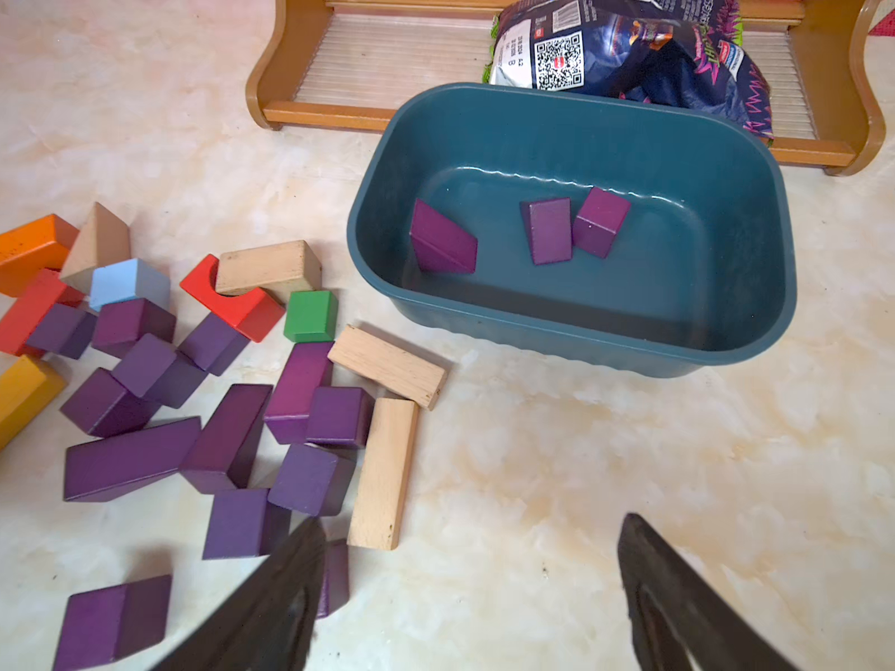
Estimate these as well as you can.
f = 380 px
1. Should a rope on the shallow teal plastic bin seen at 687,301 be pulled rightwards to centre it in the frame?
No
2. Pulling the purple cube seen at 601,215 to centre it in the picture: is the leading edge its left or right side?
Left
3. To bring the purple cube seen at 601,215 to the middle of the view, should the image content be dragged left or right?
Left
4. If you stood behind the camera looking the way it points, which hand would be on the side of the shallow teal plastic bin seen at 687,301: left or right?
Right
